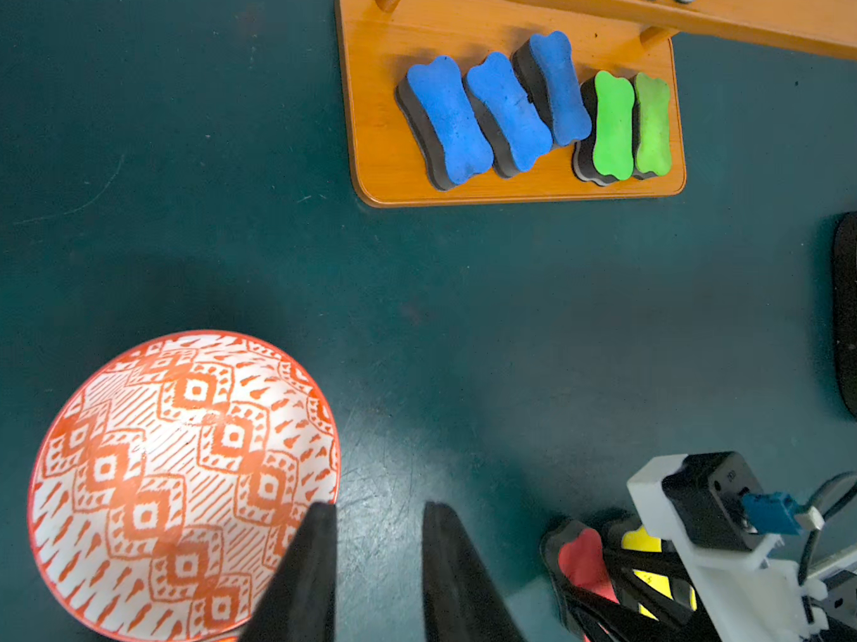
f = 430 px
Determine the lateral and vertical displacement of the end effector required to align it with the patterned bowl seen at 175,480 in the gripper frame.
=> 10.0 cm left, 8.3 cm down.
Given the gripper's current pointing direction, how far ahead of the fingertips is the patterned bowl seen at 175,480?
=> ~8.3 cm.
